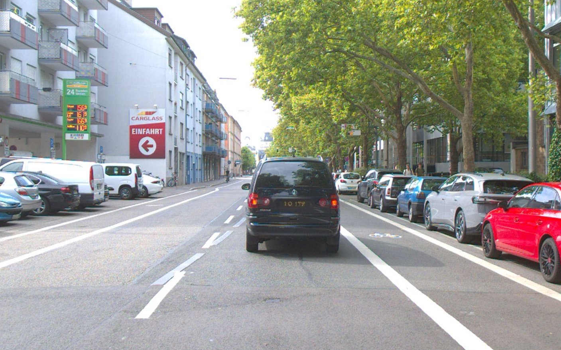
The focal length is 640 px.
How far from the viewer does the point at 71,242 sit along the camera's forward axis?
45.8 feet

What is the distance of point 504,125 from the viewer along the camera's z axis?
54.3 m

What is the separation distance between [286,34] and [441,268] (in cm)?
2009

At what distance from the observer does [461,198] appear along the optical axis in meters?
14.7

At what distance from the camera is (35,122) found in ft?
122

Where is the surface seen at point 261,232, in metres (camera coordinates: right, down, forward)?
(-0.32, 0.93, 10.96)

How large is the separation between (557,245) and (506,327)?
3440mm

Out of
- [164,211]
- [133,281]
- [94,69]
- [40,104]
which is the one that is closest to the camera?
[133,281]

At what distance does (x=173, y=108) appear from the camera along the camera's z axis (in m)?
58.2

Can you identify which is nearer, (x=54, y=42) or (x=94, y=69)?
(x=54, y=42)

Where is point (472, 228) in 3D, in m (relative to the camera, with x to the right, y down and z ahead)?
(4.19, 1.12, 14.02)

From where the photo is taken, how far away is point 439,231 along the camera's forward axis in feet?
54.9

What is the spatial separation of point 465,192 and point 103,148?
44.5m

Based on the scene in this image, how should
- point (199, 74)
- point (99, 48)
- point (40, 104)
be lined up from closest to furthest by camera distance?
1. point (40, 104)
2. point (99, 48)
3. point (199, 74)

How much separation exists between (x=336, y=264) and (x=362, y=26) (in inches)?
708

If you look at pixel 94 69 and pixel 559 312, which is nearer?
pixel 559 312

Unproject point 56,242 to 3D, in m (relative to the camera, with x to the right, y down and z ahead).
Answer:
(-4.76, 1.37, 13.75)

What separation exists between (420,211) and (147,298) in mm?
13458

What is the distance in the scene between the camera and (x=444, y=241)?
14.2m

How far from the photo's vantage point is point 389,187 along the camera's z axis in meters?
24.6

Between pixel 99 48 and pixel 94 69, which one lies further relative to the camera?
pixel 99 48

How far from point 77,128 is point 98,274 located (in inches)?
1156

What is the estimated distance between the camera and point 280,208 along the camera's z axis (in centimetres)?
1104
